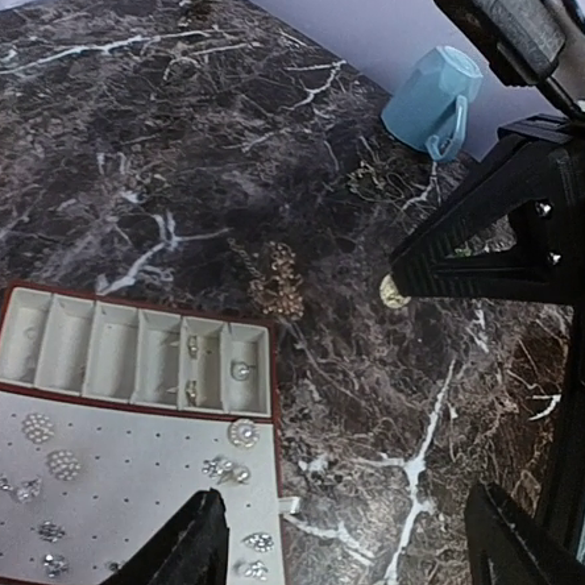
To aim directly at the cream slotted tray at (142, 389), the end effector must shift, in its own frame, down.
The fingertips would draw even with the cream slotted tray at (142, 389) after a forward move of 10 cm.
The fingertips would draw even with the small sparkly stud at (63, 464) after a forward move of 5 cm.
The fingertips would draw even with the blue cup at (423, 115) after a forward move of 44 cm.
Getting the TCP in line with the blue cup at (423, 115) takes 9 cm to the right and 5 cm up.
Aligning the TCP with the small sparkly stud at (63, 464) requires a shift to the left.
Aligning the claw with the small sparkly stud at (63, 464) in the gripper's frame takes 12 cm to the left and 6 cm down.
